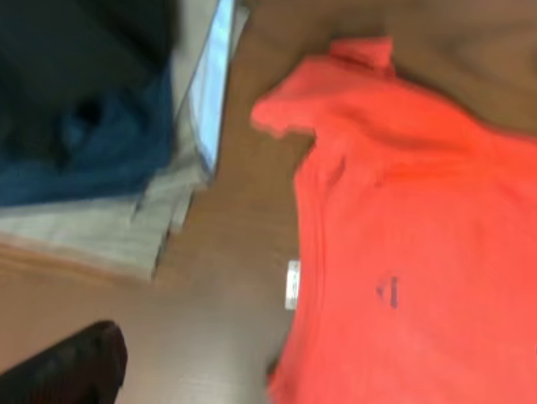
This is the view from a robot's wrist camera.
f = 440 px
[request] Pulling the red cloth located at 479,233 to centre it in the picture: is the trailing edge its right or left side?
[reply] Right.
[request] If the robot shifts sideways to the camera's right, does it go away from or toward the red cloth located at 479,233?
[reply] Toward.
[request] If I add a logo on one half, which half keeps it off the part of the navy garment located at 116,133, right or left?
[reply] Right.
